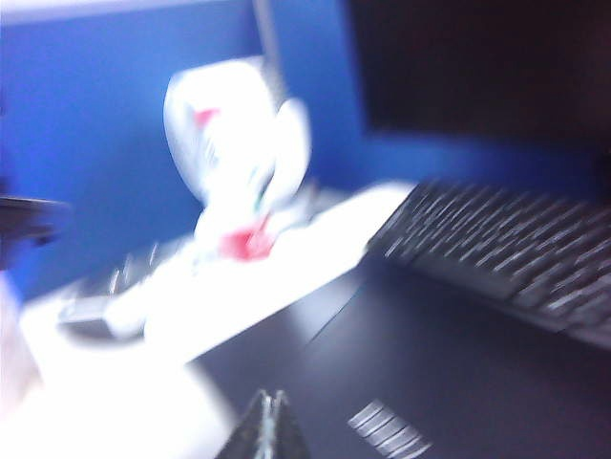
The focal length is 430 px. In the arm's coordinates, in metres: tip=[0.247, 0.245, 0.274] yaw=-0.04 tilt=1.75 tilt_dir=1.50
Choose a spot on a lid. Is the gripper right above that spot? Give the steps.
Lid: pixel (449, 383)
Spot straight below the gripper: below the image
Error right in the image ≈ 0.080 m
Error up in the image ≈ 0.179 m
Image right, in the arm's axes = (cos(yaw), sin(yaw)) = (cos(-0.04), sin(-0.04)) = (0.999, -0.040)
Image up, in the arm's axes = (-sin(yaw), cos(yaw)) = (0.040, 0.999)
Move = error right × image right + error up × image up = 0.080 × (0.999, -0.040) + 0.179 × (0.040, 0.999) = (0.087, 0.176) m
New position = tip + move = (0.247, 0.245) + (0.087, 0.176) = (0.334, 0.421) m
Length of the move = √(0.087² + 0.176²) = 0.196 m
Lined up (within 0.02 m)? 0.196 ≥ 0.02, so no
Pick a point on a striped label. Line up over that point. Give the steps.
Striped label: pixel (387, 428)
Spot straight below the gripper: below the image
Error right in the image ≈ 0.030 m
Error up in the image ≈ 0.148 m
Image right, in the arm's axes = (cos(yaw), sin(yaw)) = (cos(-0.04), sin(-0.04)) = (0.999, -0.040)
Image up, in the arm's axes = (-sin(yaw), cos(yaw)) = (0.040, 0.999)
Move = error right × image right + error up × image up = 0.030 × (0.999, -0.040) + 0.148 × (0.040, 0.999) = (0.036, 0.147) m
New position = tip + move = (0.247, 0.245) + (0.036, 0.147) = (0.283, 0.392) m
Length of the move = √(0.036² + 0.147²) = 0.151 m
Already lined up (within 0.02 m)? 0.151 ≥ 0.02, so no
